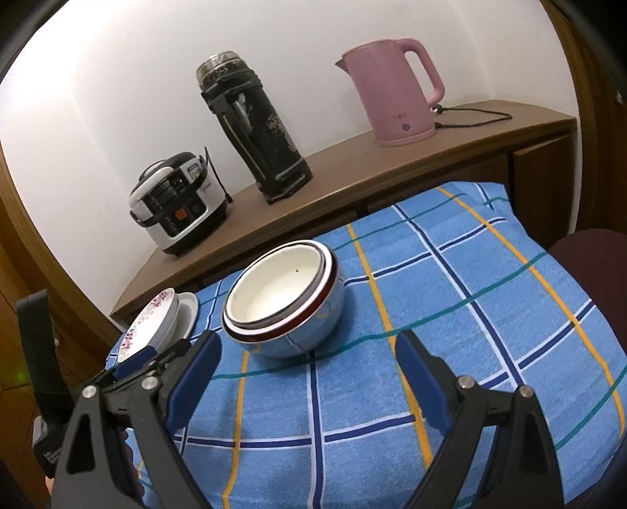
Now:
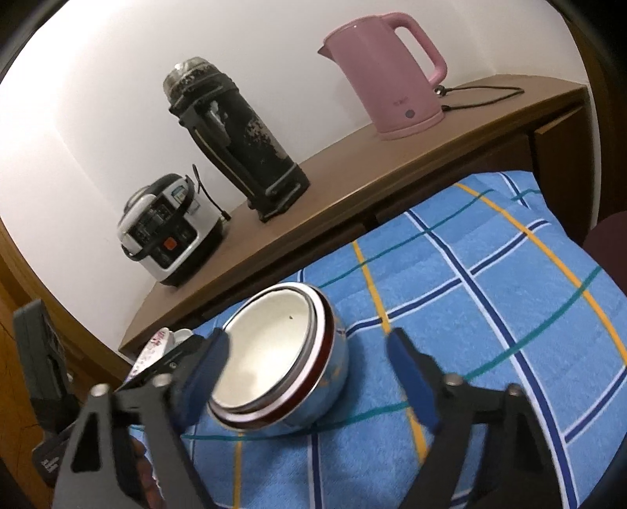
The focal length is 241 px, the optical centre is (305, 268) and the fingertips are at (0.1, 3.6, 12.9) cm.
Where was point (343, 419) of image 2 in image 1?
[337, 348]
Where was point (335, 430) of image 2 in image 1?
[331, 358]
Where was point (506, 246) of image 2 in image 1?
[469, 233]
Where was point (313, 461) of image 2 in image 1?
[312, 385]
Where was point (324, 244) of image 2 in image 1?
[321, 226]
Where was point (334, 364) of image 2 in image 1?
[333, 301]
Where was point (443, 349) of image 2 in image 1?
[415, 298]
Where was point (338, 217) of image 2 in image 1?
[336, 204]
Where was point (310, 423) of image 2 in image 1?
[309, 349]
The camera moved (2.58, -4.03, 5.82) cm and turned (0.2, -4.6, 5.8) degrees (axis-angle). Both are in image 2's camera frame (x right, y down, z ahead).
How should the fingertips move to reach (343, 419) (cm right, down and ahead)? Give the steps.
Same point in image 1: (337, 348)
Lens distortion: too large to triangulate
Depth by eye ≈ 14.8 cm
Right of the camera ≈ 2.7 cm
Down from the camera ≈ 11.0 cm
Offset = (right, down, depth) − fingertips = (2.7, 11.0, 14.8) − (0.1, 3.6, 12.9) = (2.6, 7.4, 1.9) cm
Between the fingers? no
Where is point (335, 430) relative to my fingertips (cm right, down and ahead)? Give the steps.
Same point in image 1: (331, 358)
Lens distortion: too large to triangulate
Depth by eye ≈ 14.4 cm
Right of the camera ≈ 2.1 cm
Down from the camera ≈ 11.8 cm
Offset = (right, down, depth) − fingertips = (2.1, 11.8, 14.4) − (0.1, 3.6, 12.9) = (2.0, 8.2, 1.5) cm
Between the fingers? no
